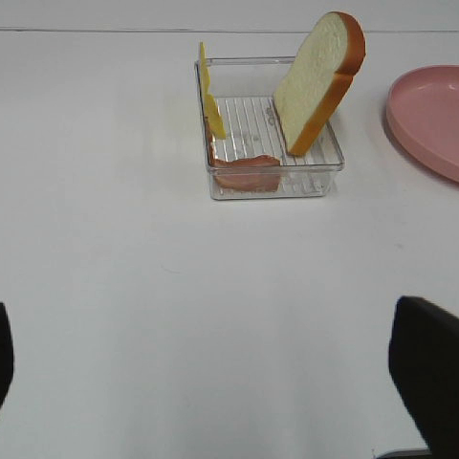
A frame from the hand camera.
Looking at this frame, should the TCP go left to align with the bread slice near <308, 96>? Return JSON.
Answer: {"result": false}
